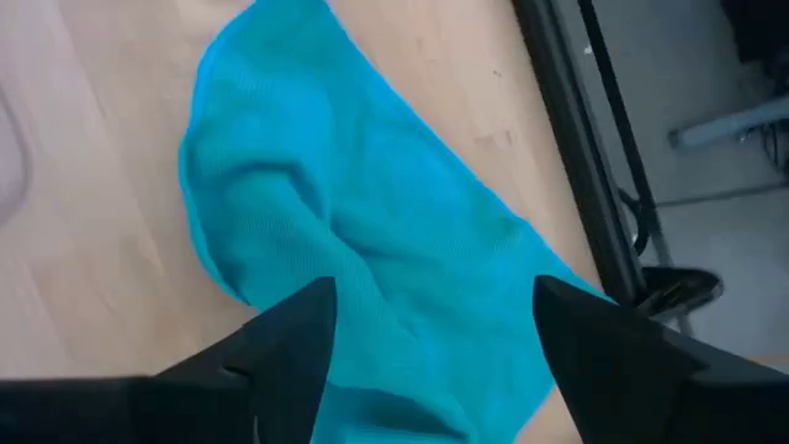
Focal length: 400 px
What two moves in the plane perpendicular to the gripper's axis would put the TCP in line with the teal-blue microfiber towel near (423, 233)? 0.4 cm right, 2.9 cm down
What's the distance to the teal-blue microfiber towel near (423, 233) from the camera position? around 22.8 cm
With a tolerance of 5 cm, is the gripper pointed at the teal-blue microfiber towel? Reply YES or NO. YES
